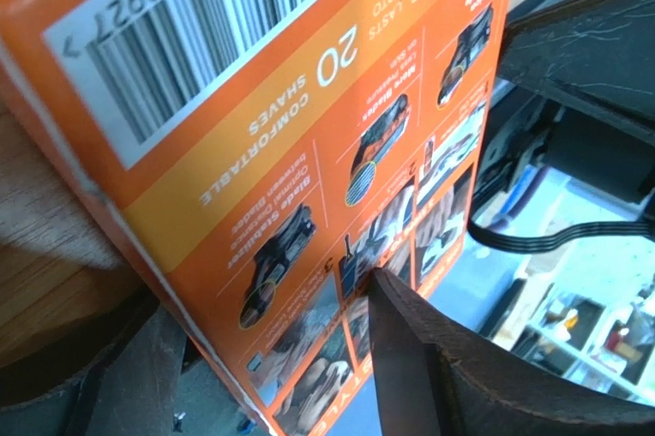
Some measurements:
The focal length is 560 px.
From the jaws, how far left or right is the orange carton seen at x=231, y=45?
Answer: 0.5cm left
